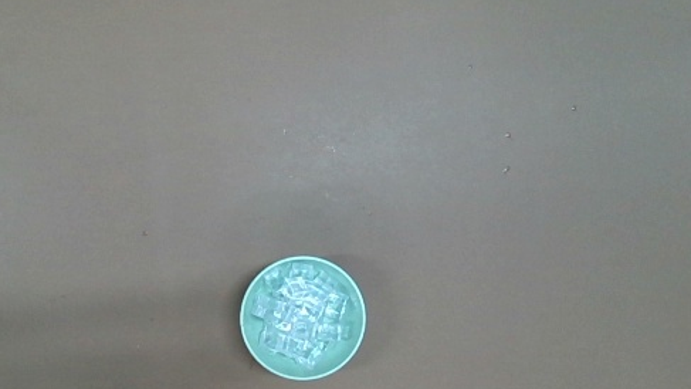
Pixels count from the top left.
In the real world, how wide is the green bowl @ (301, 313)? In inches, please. ~5.3 in
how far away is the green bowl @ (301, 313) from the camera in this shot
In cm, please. ~59.6 cm
